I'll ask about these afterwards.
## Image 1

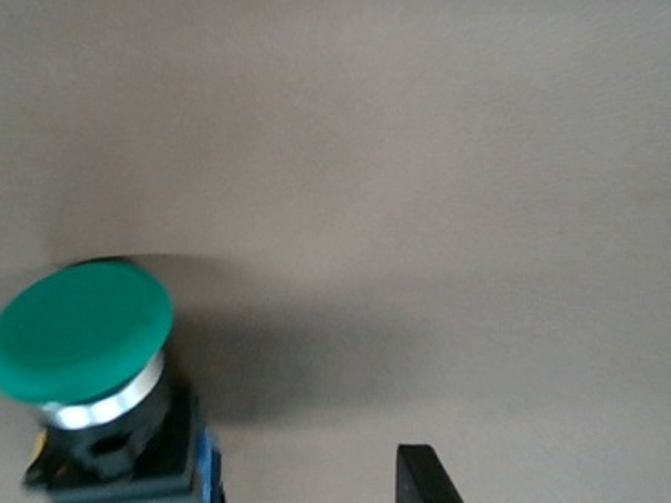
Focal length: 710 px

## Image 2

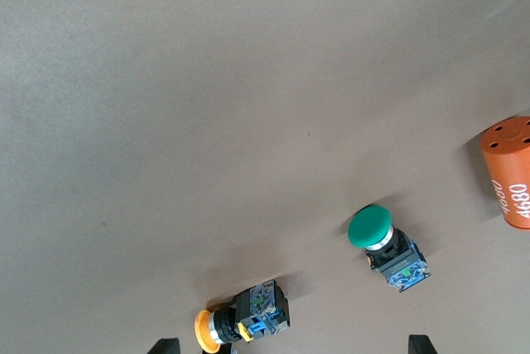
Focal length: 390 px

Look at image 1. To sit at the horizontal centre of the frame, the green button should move right.
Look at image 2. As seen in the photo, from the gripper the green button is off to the right.
